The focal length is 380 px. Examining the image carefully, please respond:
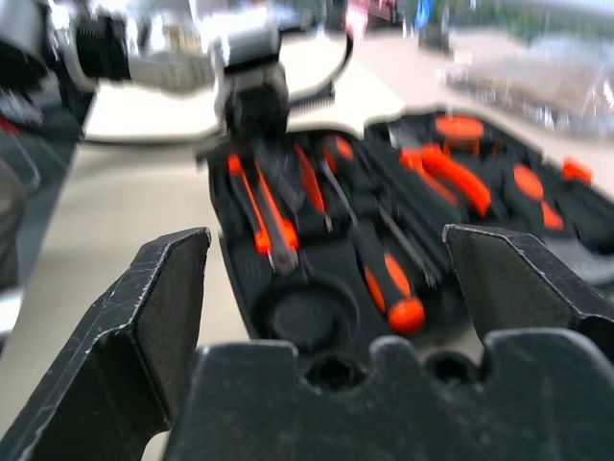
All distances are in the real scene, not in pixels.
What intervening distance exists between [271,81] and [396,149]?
5.53 inches

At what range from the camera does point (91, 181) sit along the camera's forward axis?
33.8cm

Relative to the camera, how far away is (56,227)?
29.4 cm

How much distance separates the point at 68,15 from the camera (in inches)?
11.95

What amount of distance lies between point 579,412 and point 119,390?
0.061 metres

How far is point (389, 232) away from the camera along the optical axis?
268mm

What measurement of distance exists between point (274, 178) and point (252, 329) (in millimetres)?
128

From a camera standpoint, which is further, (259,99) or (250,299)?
(259,99)

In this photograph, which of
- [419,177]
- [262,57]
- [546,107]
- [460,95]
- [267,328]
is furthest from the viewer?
[460,95]

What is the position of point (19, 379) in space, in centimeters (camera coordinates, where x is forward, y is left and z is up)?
(19.8, 15.0, -8.0)

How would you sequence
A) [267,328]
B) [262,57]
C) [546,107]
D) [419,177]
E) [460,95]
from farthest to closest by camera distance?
[460,95]
[546,107]
[419,177]
[262,57]
[267,328]

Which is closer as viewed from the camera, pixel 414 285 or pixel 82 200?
pixel 414 285

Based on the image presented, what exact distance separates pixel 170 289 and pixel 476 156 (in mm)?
334

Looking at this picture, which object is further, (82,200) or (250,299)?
(82,200)

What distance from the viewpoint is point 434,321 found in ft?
0.691

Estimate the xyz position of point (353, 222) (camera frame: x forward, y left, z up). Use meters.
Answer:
(0.271, -0.036, 0.004)

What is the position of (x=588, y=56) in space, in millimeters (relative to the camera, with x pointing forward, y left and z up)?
(534, -404, 243)

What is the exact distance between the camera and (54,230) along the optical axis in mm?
291

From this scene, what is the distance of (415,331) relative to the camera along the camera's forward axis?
207 mm

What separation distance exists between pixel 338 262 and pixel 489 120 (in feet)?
0.848

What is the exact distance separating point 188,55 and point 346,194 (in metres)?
0.181

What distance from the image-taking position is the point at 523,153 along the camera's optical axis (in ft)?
1.112

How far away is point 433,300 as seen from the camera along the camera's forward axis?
0.227 m
